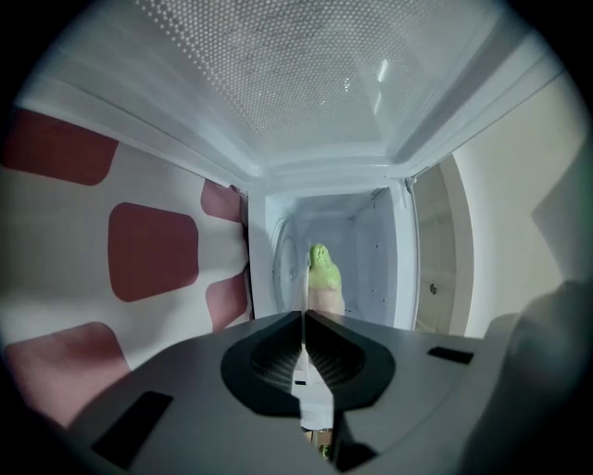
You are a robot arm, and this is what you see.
Query: please estimate depth for the green stem at (321, 264)
[cm] Round it. Digits only.
Result: 12
Query: distance from the spot at (368, 266) to the green stem at (321, 264) (cm)? Round it. Digits only.
Result: 26
Query: Please report the distance between the lens and the spot at (368, 266). [cm] Round it. Digits only.
Result: 32
Query: distance camera the spot at (396, 182)
[cm] Round it. Digits only.
Result: 16
